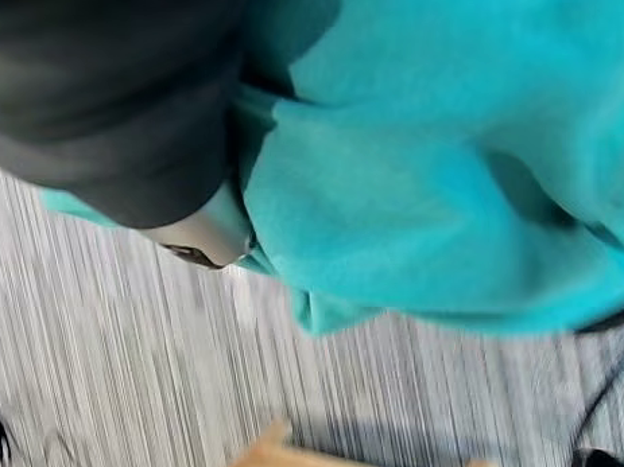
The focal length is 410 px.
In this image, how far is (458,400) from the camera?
754 mm

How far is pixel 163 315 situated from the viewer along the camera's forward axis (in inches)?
37.56

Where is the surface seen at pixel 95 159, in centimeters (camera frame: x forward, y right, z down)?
(8.0, -4.4, -1.5)

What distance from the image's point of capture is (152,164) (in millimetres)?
86

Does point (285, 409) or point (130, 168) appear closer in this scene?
point (130, 168)

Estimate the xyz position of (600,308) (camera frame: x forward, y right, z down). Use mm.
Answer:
(144, 97, 25)

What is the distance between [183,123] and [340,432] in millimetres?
876

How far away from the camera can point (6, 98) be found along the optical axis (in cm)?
6.3

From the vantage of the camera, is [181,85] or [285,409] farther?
[285,409]

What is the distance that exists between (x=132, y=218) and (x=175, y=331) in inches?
36.28

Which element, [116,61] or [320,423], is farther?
[320,423]

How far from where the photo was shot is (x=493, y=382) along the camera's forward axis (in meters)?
0.728

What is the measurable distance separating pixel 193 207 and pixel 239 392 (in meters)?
0.899

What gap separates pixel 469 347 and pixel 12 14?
78.2 centimetres

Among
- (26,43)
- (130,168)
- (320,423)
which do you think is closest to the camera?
(26,43)

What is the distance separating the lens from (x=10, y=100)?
64 mm

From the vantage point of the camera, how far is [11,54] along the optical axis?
0.058m

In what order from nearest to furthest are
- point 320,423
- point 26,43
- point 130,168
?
point 26,43, point 130,168, point 320,423

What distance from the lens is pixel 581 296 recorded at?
0.137 m

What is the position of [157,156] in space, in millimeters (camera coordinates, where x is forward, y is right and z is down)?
(85, -33, -16)

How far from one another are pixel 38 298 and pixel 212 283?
1.798 ft

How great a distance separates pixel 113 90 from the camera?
0.225ft
